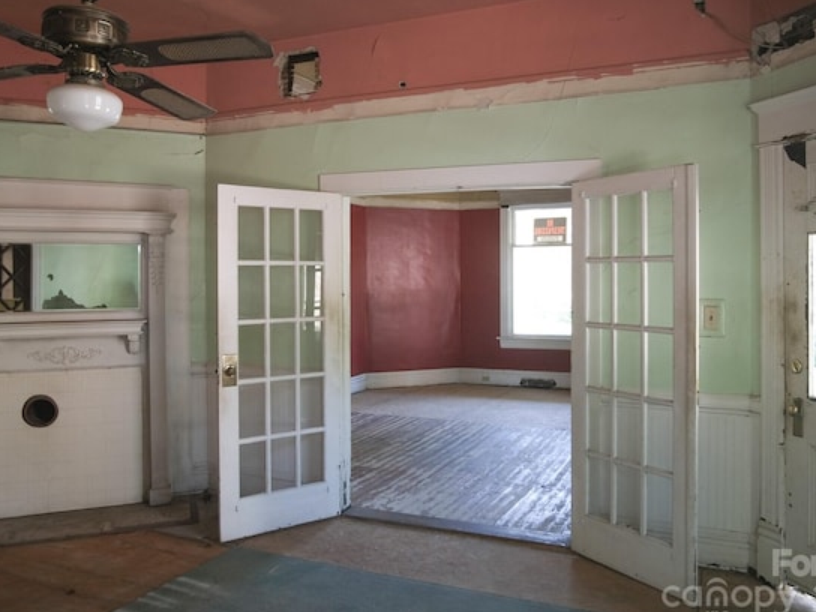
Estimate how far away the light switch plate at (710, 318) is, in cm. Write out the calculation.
Opposite edges: (711, 298), (711, 337)
Physical size ≈ 20.0 cm
Size in the image = 337 − 298 = 39 px
Focal length ≈ 630 px
Depth = focal length × physical size / size in the image = 630 × 20.0 / 39 = 323.1 cm
